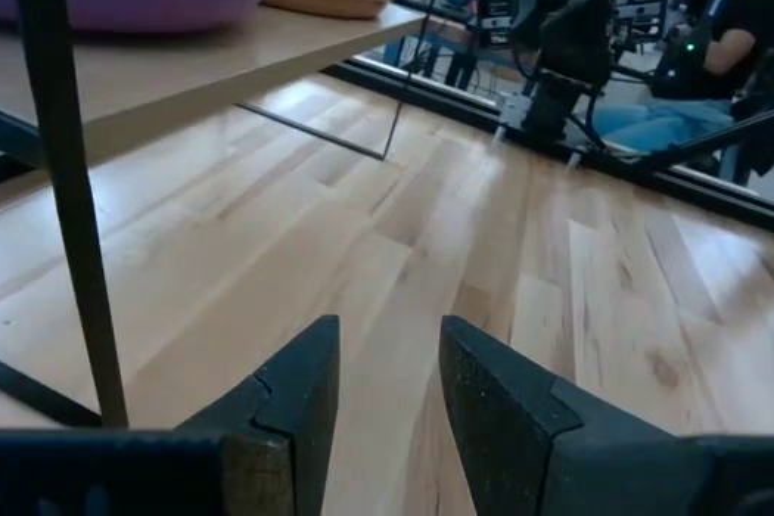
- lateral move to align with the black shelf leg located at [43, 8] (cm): left: 7.4
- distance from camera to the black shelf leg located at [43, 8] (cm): 9.7
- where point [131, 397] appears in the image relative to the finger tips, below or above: below
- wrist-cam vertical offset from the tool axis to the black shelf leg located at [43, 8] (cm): up: 7.0
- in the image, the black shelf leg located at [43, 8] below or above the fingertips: above
